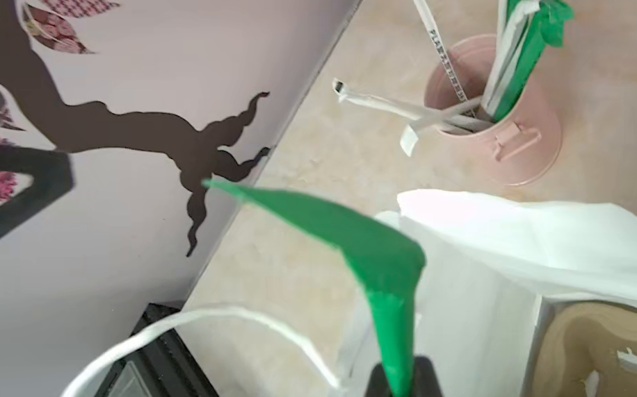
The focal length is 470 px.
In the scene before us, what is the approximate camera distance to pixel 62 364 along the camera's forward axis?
0.72 metres

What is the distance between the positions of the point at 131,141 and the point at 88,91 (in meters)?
0.08

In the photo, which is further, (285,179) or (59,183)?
(285,179)

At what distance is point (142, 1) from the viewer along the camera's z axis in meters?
0.58

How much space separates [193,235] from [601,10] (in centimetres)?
61.9

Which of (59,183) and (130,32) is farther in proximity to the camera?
(130,32)

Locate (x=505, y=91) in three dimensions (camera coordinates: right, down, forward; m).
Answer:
(0.153, -0.082, 0.355)

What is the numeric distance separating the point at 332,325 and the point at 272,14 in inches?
16.28

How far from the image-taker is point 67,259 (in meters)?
0.67

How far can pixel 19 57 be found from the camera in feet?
1.78

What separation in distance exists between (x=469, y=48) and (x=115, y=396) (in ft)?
2.06

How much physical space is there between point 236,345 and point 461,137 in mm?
386

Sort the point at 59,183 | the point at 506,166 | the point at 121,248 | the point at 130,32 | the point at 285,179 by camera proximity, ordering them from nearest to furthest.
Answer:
the point at 59,183, the point at 506,166, the point at 130,32, the point at 285,179, the point at 121,248

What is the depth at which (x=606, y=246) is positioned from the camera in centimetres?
15.4

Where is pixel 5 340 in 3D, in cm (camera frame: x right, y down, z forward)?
(-36.0, 14.8, 66.7)

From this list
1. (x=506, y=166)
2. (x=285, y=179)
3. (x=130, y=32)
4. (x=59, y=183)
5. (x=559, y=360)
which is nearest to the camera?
(x=59, y=183)

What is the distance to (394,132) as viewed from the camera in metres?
0.56

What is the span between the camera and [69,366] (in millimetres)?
730

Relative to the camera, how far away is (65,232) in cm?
65.0

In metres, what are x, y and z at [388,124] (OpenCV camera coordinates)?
(0.088, -0.088, 0.567)

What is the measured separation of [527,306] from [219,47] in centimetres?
50.8

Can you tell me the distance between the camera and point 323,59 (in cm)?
75.0
